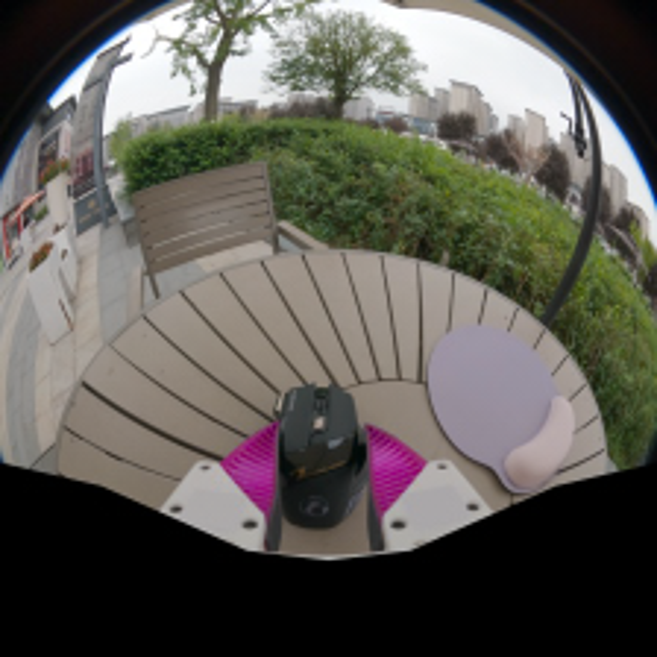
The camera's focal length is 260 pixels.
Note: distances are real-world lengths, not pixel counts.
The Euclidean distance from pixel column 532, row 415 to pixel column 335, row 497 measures 27.3 centimeters.
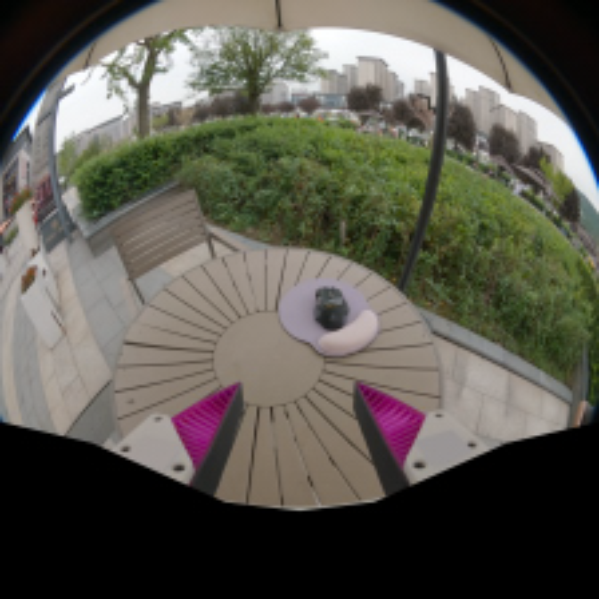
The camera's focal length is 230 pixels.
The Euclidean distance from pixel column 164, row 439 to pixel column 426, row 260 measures 176.2 centimeters.
